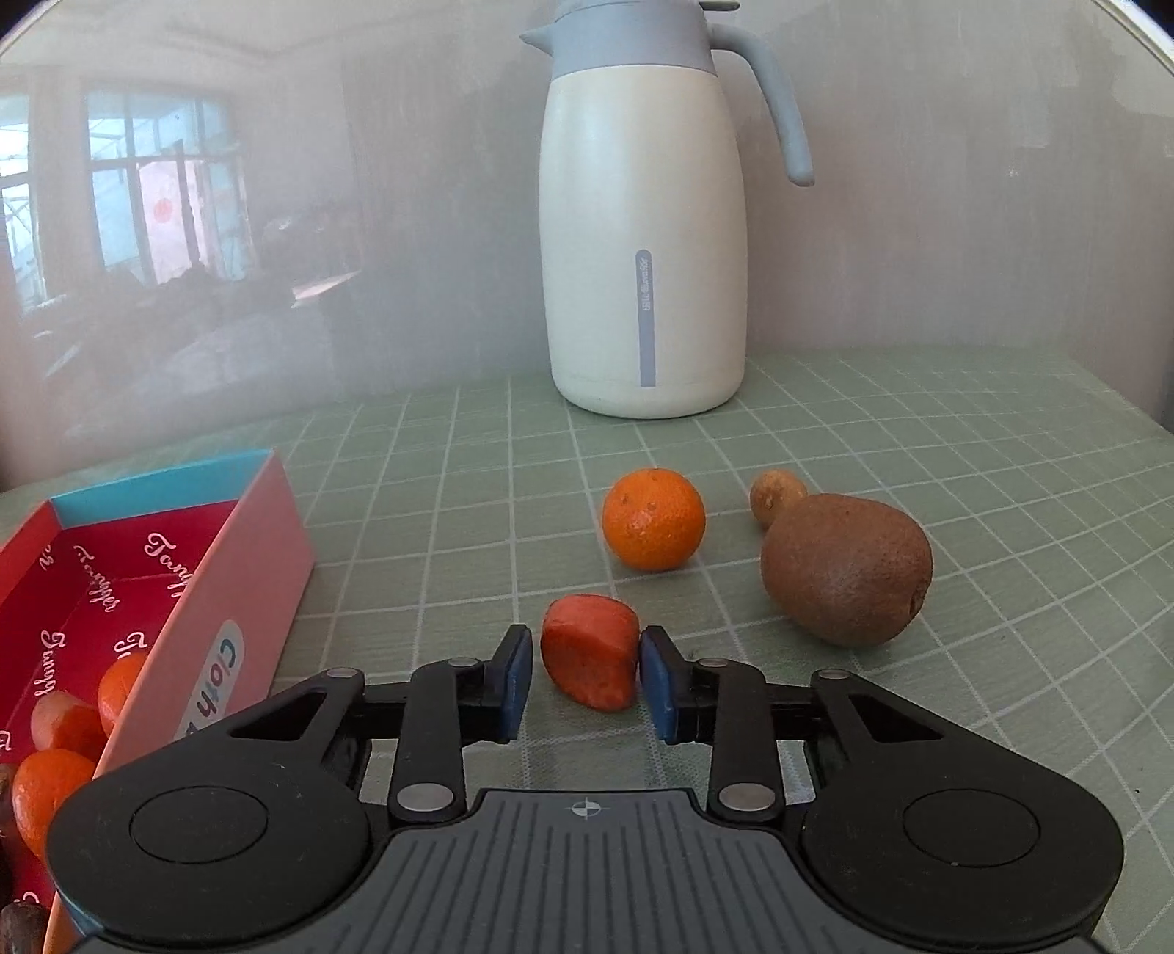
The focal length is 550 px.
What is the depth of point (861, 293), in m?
0.401
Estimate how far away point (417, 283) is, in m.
0.369
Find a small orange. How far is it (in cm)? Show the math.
Pixel: (654, 514)
Edges: (601, 519), (705, 519)
Span in pixels = 705 - 601 = 104 px
Real span: about 3.7 cm
Depth = focal length * real span / span in pixels = 550 * 3.7 / 104 = 19.6 cm
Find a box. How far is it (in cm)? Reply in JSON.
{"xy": [193, 528], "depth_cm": 20.6}
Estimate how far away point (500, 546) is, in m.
0.226
